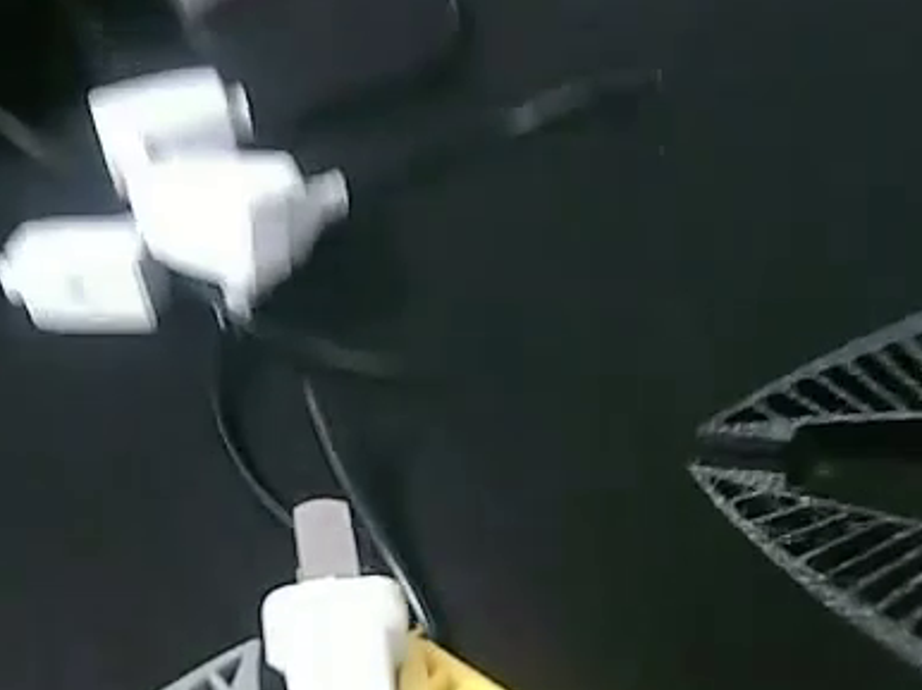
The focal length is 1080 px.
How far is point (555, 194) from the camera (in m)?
0.321
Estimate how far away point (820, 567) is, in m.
0.144
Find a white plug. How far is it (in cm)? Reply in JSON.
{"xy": [166, 113], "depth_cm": 31.4}
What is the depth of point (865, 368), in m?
0.151
